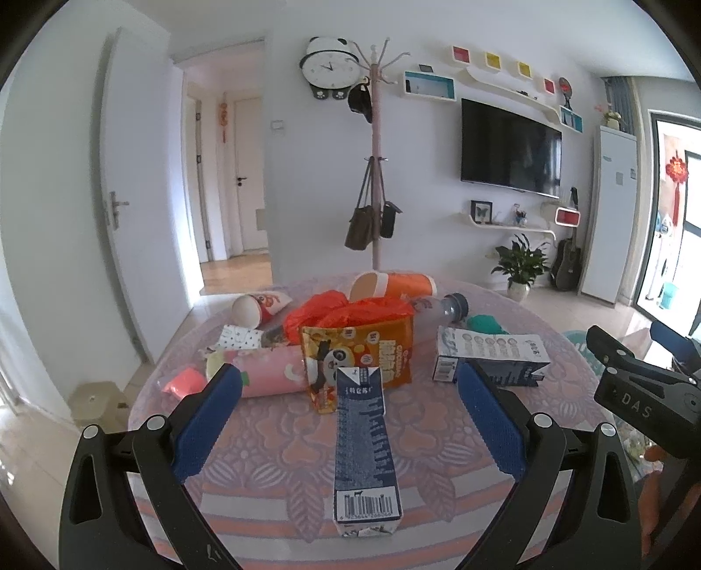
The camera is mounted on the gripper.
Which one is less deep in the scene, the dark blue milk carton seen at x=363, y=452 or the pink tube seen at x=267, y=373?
the dark blue milk carton

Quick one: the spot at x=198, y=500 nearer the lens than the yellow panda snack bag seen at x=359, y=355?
yep

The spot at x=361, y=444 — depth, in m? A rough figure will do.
0.16 m

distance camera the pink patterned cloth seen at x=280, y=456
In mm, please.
193 mm

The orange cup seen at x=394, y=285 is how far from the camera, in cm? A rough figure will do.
34 cm

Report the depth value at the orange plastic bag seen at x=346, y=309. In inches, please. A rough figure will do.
11 in

